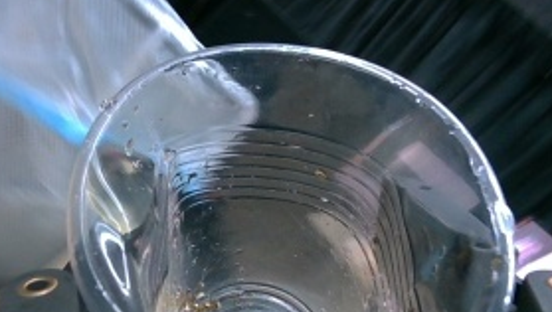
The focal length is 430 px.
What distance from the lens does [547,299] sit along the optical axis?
69mm

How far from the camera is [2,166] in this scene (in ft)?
0.95

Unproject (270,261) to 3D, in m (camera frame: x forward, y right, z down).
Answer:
(0.159, -0.002, 0.040)

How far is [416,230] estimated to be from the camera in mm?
105

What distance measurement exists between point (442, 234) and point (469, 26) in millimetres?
1474

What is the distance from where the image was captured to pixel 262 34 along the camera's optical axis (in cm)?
150.6

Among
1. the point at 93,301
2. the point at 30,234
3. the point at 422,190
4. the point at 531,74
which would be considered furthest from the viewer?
the point at 531,74

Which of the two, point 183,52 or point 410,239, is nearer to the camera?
point 410,239

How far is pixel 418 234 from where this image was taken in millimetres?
104

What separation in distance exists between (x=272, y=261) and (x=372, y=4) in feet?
4.66

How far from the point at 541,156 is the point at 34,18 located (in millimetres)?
1470

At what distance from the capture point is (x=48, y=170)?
0.968ft

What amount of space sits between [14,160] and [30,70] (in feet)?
0.25

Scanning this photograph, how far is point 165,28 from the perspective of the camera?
0.847 feet

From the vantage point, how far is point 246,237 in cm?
15.6

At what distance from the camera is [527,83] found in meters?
1.38

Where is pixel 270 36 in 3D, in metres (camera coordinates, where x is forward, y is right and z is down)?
(1.503, -0.024, -0.410)

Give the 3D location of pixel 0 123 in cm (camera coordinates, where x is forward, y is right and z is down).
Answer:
(27.6, -18.7, -2.3)

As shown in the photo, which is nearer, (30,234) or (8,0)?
(8,0)

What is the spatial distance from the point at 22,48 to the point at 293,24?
51.52 inches

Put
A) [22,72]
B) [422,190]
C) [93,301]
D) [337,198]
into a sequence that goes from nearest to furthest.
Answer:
[93,301] < [422,190] < [337,198] < [22,72]

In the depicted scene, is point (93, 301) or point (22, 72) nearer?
point (93, 301)

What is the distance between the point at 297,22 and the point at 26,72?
1.31m
